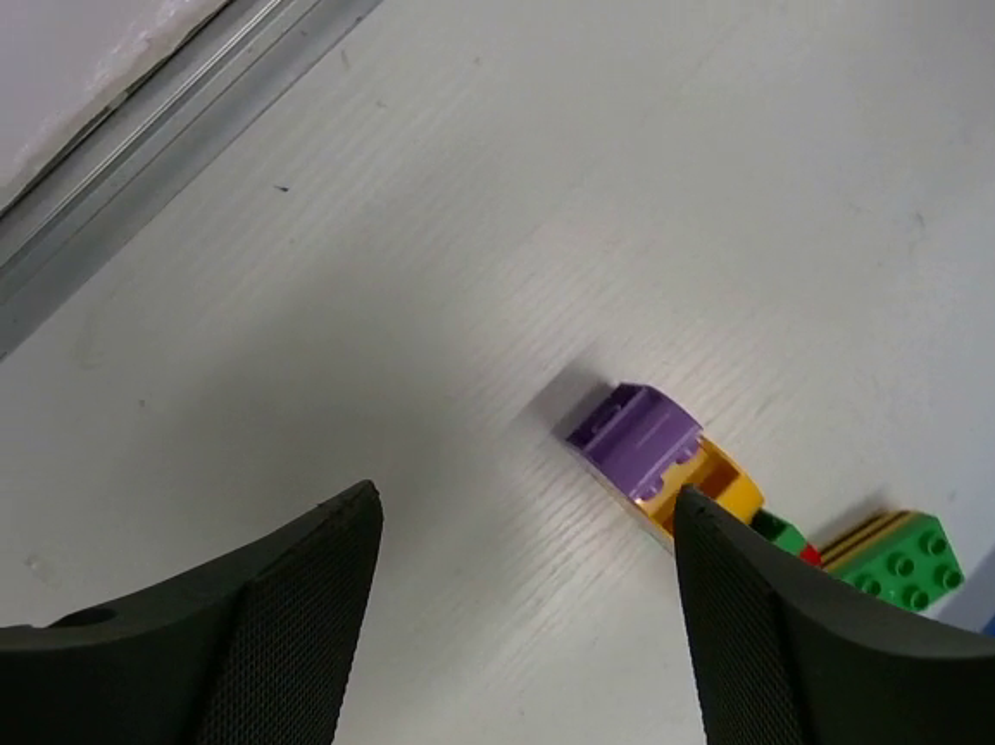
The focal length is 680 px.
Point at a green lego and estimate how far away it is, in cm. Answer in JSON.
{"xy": [906, 564], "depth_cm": 26.3}
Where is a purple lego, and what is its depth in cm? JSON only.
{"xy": [638, 431], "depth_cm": 21.1}
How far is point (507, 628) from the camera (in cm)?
26.7
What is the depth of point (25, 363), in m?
0.228
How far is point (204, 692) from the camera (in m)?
0.076
